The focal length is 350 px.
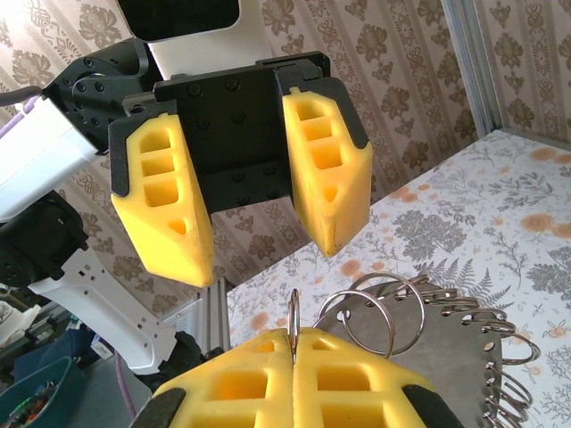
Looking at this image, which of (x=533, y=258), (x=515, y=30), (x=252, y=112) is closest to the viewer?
(x=252, y=112)

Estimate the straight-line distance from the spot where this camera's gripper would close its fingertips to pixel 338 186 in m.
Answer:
0.050

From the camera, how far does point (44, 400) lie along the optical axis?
31.48 inches

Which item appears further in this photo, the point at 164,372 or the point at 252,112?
the point at 164,372

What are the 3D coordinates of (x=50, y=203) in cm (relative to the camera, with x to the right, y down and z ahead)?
(-27.1, -1.1, 39.3)

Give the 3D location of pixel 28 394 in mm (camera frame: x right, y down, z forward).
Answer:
(-620, 433, 825)

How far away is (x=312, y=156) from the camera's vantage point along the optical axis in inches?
4.72

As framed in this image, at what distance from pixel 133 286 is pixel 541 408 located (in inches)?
30.79

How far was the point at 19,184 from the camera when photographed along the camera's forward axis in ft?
0.989

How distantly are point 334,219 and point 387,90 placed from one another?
71.8 centimetres

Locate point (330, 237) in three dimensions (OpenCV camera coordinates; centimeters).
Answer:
(1.3, 0.7, 10.8)

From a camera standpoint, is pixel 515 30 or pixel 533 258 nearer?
pixel 533 258

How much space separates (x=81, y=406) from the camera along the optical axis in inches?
28.95

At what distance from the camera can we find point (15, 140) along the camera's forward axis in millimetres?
274

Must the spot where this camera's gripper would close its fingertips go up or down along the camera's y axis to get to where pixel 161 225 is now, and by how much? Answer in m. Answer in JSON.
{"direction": "up", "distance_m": 0.032}

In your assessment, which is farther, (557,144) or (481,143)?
(481,143)

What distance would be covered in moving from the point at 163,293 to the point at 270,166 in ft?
2.515

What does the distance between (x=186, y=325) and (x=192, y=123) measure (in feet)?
2.343

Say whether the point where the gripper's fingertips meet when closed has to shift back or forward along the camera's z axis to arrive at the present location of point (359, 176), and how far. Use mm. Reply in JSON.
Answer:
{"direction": "forward", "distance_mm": 24}

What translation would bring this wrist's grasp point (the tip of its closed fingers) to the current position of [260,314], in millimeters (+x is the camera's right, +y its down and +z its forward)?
(-55, 163, 595)

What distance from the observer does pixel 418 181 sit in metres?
0.761

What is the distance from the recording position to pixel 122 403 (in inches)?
26.55

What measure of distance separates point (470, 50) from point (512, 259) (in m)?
0.464

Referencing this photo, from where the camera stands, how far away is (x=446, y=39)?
718 millimetres

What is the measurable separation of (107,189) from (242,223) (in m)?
0.292

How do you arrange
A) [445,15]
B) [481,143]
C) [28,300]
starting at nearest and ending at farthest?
[445,15] < [481,143] < [28,300]

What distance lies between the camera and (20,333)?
1.163 metres
